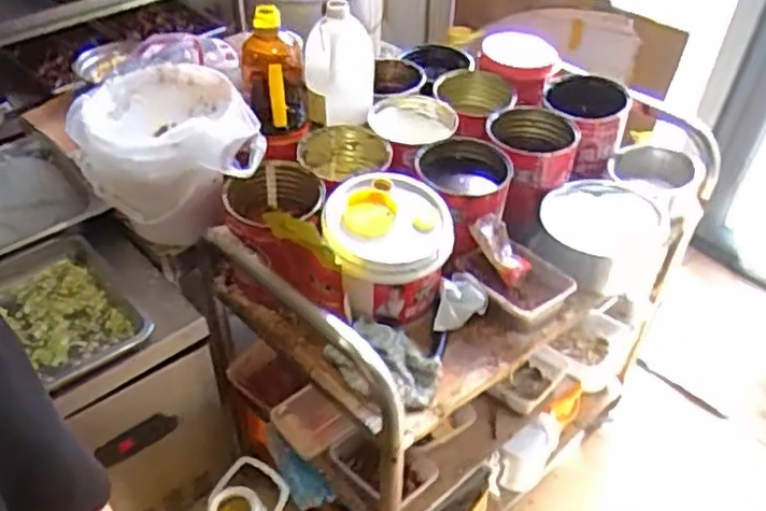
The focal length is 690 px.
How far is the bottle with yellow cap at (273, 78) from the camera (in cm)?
124.8
